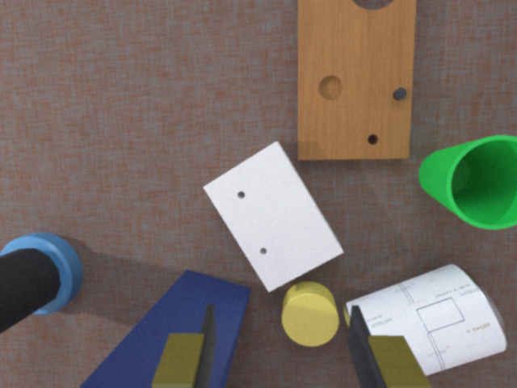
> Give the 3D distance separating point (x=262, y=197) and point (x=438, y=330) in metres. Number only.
0.175
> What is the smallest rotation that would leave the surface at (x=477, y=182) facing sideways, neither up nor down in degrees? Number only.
7
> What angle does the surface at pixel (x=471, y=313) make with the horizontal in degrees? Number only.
26
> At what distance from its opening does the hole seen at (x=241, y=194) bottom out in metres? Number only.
0.011
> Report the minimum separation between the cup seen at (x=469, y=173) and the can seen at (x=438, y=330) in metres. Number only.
0.048
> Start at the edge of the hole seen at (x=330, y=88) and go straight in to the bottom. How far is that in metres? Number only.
0.004
